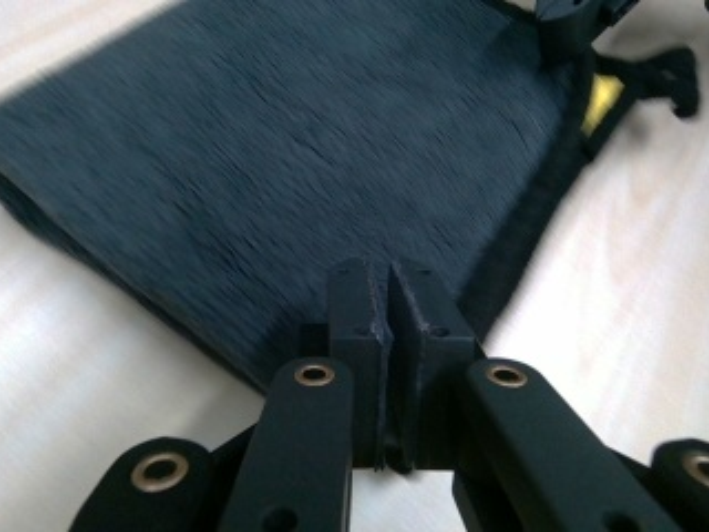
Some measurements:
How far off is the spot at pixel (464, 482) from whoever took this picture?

I'd say 7.4 centimetres.

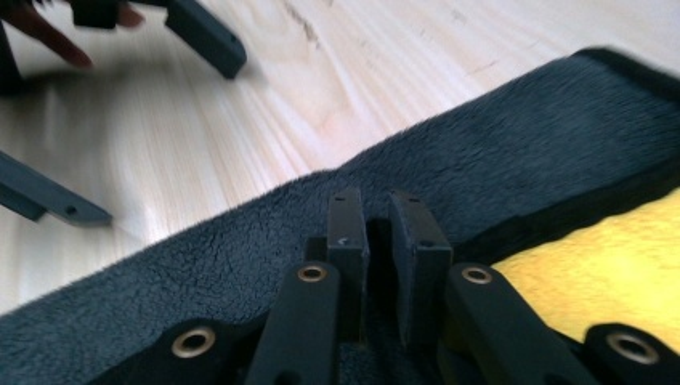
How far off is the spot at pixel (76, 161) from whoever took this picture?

I'd say 16.6 centimetres.

